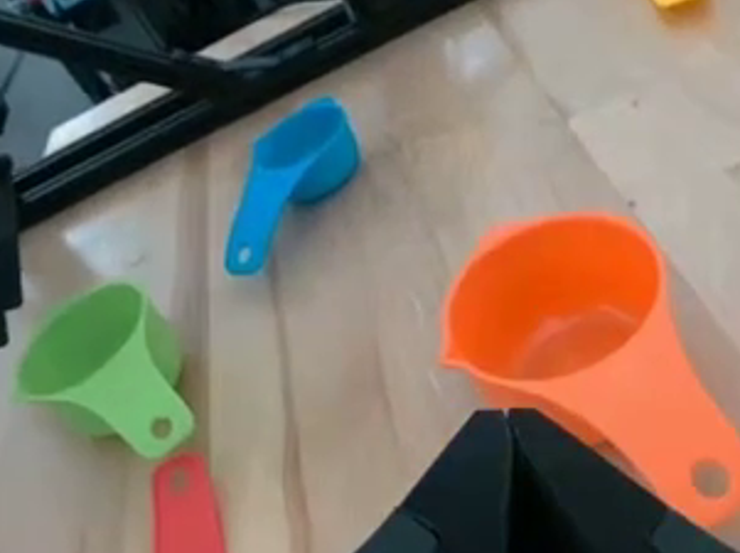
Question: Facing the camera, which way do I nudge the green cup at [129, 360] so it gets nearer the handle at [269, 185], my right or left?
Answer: left

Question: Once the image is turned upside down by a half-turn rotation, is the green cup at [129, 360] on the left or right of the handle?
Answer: right

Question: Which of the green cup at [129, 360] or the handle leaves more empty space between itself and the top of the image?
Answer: the green cup

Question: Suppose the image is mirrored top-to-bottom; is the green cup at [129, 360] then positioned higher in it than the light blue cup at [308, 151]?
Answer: yes

